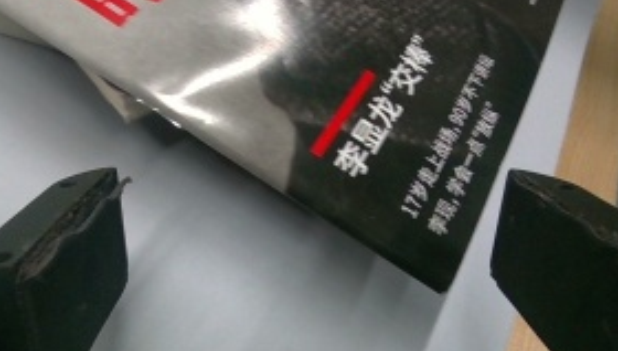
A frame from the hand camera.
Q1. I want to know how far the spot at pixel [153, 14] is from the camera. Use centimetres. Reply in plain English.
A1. From the viewpoint of this photo, the spot at pixel [153, 14] is 11.4 cm away.

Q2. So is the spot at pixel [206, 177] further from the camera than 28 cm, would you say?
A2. no

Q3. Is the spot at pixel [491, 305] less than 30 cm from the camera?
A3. yes

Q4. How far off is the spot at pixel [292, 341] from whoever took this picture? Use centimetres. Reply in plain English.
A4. The distance between the lens and the spot at pixel [292, 341] is 10.8 cm.

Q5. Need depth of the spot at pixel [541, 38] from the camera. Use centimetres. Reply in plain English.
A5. The distance between the lens and the spot at pixel [541, 38] is 15.2 cm.

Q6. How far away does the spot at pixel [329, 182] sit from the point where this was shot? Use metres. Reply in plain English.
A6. Measured from the camera, the spot at pixel [329, 182] is 0.105 m away.

